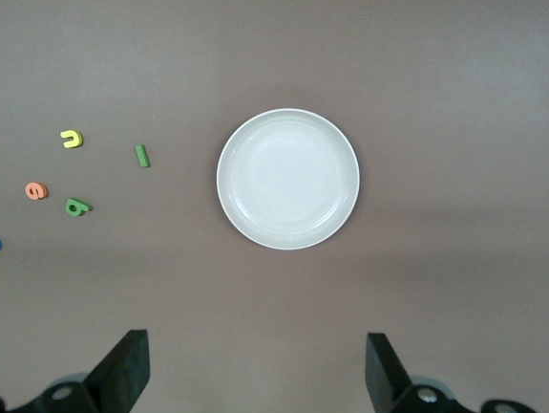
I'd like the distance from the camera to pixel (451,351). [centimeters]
58.5 cm
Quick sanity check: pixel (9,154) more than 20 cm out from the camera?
Yes
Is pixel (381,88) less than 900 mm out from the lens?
Yes
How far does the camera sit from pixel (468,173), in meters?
0.525 m
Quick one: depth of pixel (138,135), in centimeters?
53.3 cm
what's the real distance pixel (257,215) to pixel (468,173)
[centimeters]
31.2 cm
